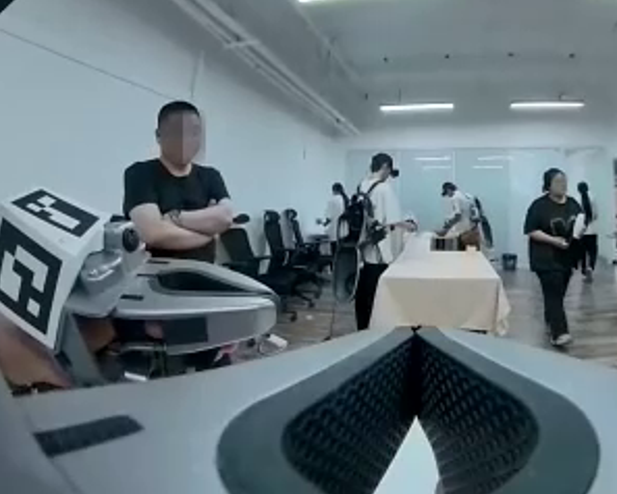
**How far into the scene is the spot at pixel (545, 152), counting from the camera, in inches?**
About 175.7 in.

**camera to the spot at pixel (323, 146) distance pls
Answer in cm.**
That's 559.0 cm.

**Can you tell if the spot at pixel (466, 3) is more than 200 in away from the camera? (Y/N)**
N.

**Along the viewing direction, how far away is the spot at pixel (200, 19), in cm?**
Roughly 233.9 cm from the viewpoint.

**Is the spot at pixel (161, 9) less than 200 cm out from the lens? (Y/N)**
N.

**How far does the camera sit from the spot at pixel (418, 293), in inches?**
80.1 in.

